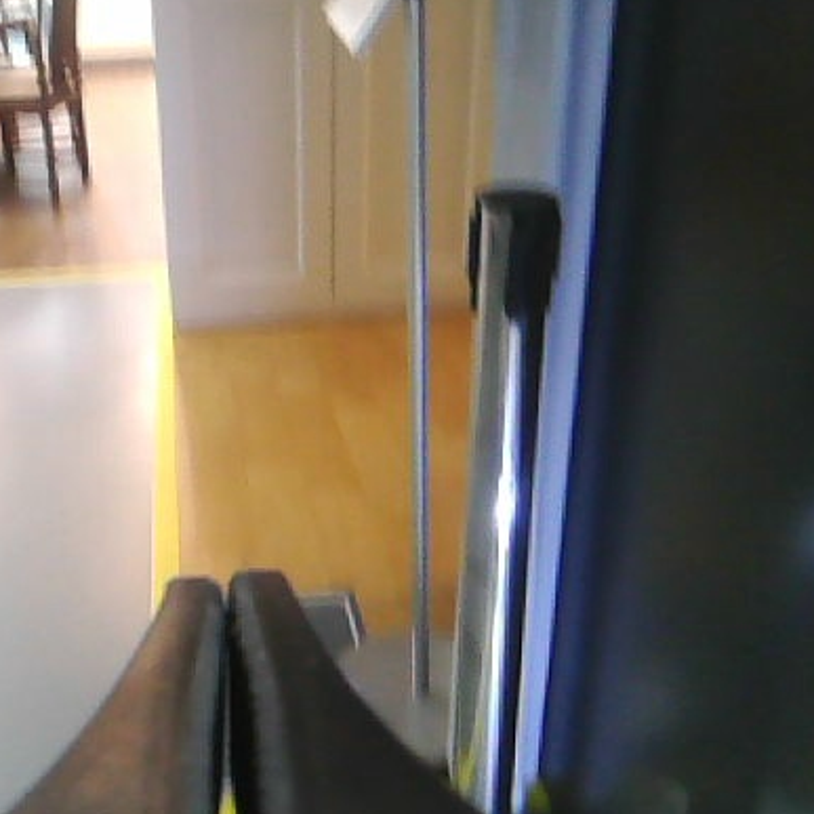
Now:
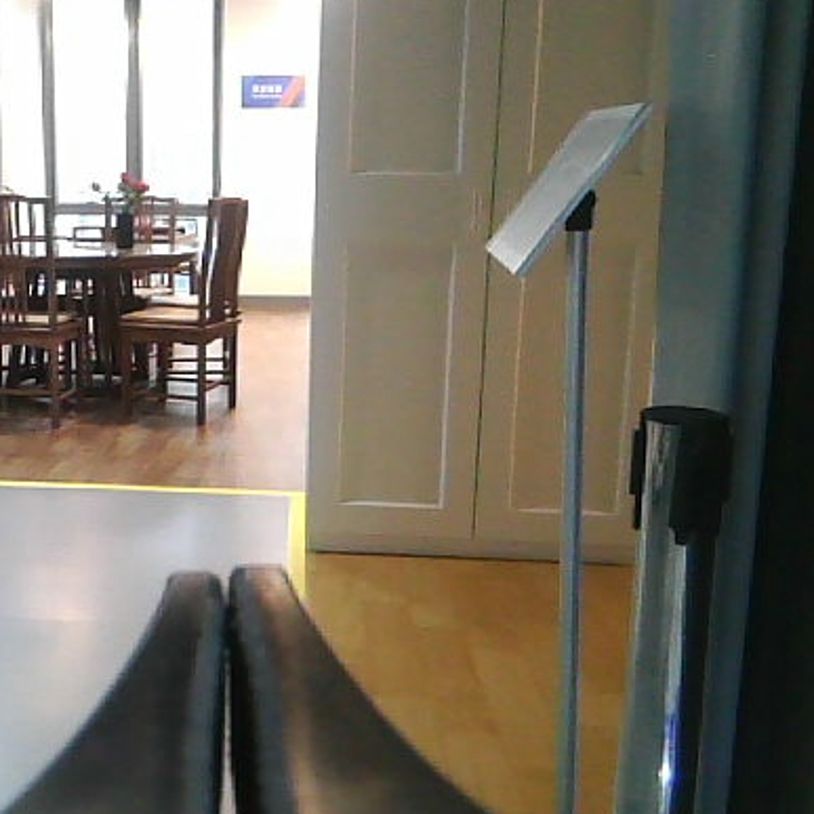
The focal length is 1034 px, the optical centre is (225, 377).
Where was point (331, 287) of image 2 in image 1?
[174, 47]
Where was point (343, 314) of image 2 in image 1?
[189, 76]
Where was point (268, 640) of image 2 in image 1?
on the gripper
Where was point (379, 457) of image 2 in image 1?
[237, 229]
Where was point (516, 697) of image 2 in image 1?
[377, 448]
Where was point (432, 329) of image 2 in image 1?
[281, 92]
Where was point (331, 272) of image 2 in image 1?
[173, 31]
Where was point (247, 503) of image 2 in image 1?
[113, 292]
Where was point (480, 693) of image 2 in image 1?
[344, 447]
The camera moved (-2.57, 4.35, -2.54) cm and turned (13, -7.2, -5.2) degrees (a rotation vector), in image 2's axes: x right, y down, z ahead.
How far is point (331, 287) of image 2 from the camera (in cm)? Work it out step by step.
In image 1: (174, 47)
Lens distortion: small
With the camera's turn undone = (174, 47) rotated by (-13, 7.2, 5.2) degrees = (322, 294)
Shift in x = 322 - 331 = -9 px, too small to triangulate
Depth ≈ 283.5 cm
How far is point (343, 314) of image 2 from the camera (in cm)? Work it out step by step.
In image 1: (189, 76)
Lens distortion: small
With the camera's turn undone = (189, 76) rotated by (-13, 7.2, 5.2) degrees = (335, 322)
Shift in x = 335 - 343 = -8 px, too small to triangulate
Depth ≈ 285.6 cm
